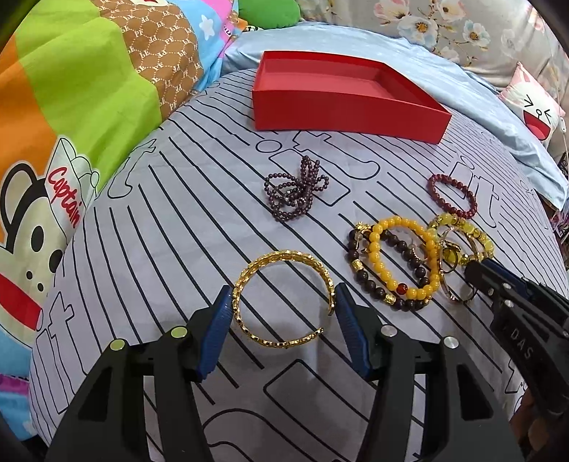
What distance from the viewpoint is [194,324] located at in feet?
0.26

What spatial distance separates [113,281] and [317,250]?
155 millimetres

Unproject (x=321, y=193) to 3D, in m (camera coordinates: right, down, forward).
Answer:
(0.030, -0.030, 0.178)

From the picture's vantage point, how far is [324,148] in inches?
8.28

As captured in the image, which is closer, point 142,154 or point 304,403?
point 304,403

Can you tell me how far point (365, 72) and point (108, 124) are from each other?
449 millimetres

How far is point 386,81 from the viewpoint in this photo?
33.7 cm

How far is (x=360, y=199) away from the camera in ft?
0.57

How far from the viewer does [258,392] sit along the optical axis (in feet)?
0.33

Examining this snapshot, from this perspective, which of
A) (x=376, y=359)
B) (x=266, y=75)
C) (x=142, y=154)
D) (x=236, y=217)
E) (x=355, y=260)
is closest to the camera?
(x=376, y=359)

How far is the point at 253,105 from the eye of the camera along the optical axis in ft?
0.66

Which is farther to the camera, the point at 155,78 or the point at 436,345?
the point at 155,78

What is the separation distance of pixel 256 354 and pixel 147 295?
0.271 ft

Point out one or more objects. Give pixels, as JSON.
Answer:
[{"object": "gold cuff bangle", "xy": [284, 298]}, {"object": "purple bead strand", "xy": [295, 192]}, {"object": "light blue sheet", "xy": [492, 113]}, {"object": "cartoon-monkey quilt", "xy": [57, 113]}, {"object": "pink cartoon pillow", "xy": [532, 110]}, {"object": "empty red box", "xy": [340, 92]}]

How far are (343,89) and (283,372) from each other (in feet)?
1.28

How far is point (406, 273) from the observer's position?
140 mm

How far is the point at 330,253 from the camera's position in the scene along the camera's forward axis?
0.15 metres

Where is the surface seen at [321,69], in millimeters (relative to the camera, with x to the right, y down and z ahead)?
(72, -312, 347)
